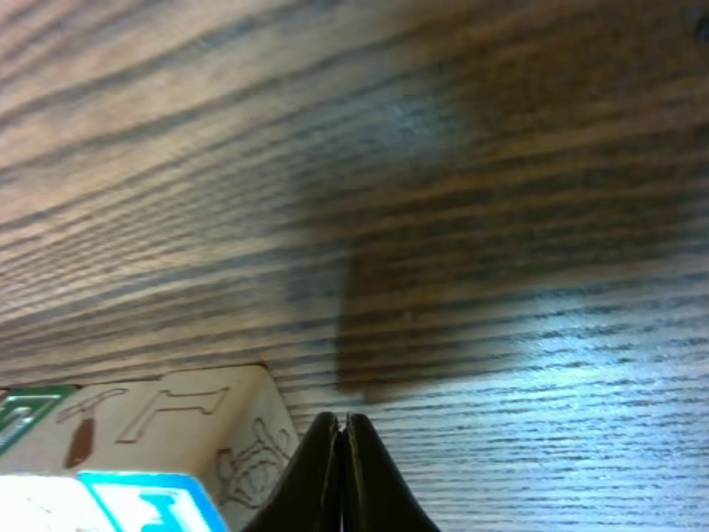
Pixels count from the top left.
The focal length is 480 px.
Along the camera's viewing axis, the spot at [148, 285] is 10.4 cm out.
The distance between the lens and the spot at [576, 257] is 7.8 cm.
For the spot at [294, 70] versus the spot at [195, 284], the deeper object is the spot at [195, 284].
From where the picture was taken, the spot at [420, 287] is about 8.7 cm away.
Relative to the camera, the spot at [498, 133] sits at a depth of 7.2 cm.
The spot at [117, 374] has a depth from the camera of 12.1 cm.
